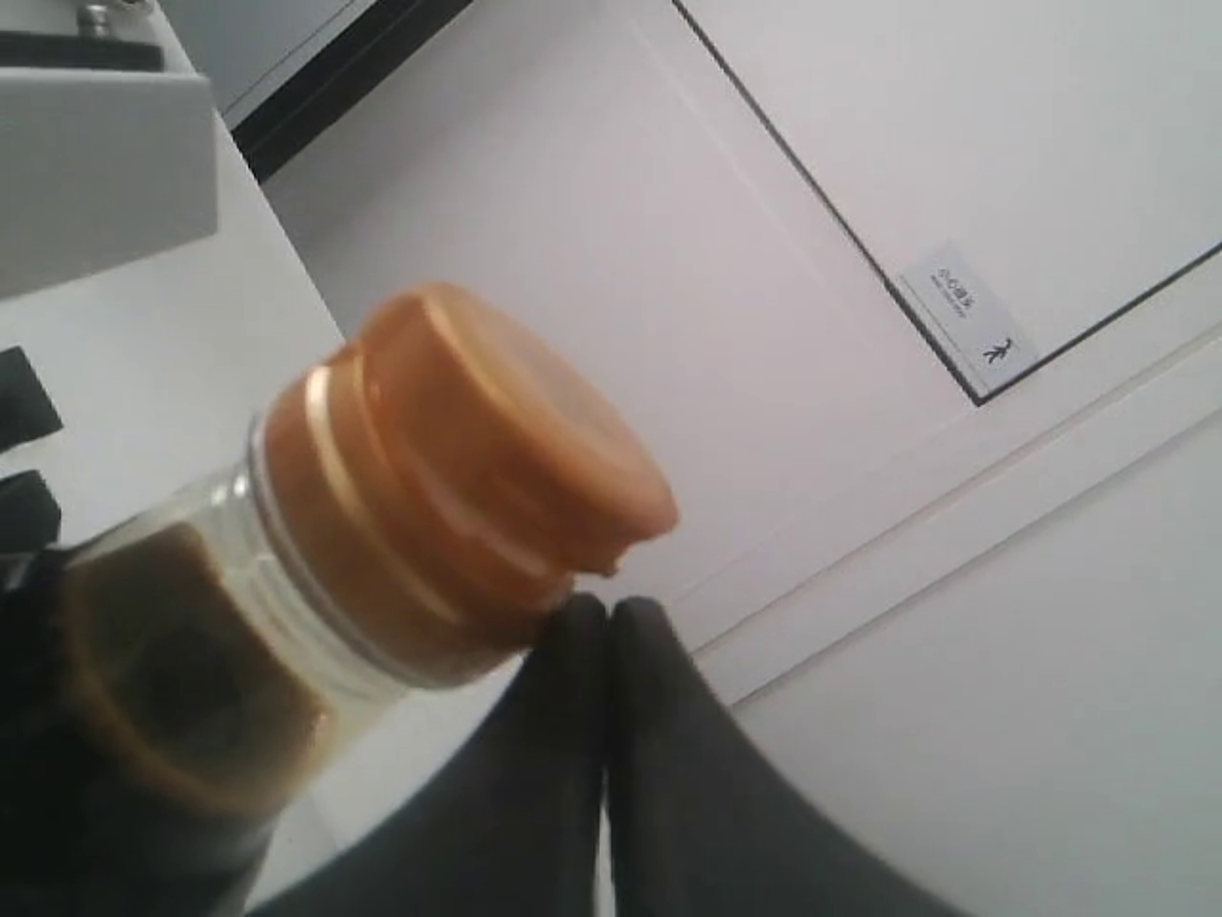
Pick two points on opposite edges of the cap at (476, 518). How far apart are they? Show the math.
Actual span: about 3.7 cm
Edge pixels: (342, 352), (551, 610)
Span in pixels = sqrt((551 - 342)^2 + (610 - 352)^2) = 332 px
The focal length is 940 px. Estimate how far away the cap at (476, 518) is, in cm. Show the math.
Depth = focal length * actual span / span in pixels = 940 * 3.7 / 332 = 10.5 cm
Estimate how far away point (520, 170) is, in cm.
119.3
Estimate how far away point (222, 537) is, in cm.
10.3
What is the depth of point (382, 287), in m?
1.239
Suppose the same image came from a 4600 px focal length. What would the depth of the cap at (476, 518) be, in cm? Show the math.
Depth = focal length * actual span / span in pixels = 4600 * 3.7 / 332 = 51.3 cm
